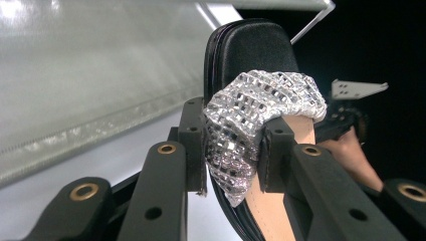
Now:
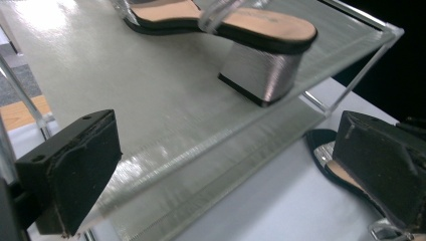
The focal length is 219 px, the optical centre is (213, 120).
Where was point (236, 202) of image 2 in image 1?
[143, 138]
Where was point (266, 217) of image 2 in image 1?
hidden
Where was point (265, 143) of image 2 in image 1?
[188, 87]
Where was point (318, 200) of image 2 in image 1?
hidden
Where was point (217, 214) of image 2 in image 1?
[117, 146]
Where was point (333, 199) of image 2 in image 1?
hidden
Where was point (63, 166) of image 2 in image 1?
on the gripper
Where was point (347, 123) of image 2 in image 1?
on the gripper
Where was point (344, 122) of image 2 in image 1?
on the gripper
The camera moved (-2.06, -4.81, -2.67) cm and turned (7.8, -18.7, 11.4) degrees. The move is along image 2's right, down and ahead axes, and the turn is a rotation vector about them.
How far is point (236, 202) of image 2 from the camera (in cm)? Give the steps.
Same point in image 1: (143, 138)
Lens distortion: small
With the camera's turn undone = (143, 138) rotated by (-7.8, 18.7, -11.4) degrees = (223, 173)
Parallax in y = 173 − 202 = -29 px
Pixels from centre = 173 − 120 = 53 px
Depth = (focal length × move down − pixels from centre × move ahead) ÷ parallax = (219 × (-4.81) − 53 × (-2.67)) ÷ (-29) = (-1053.39 − (-141.51)) ÷ (-29) = -911.88 ÷ (-29) = 31.4 cm
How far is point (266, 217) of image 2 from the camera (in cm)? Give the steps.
Same point in image 1: hidden, so can't triangulate
Estimated depth ≈ 30.7 cm
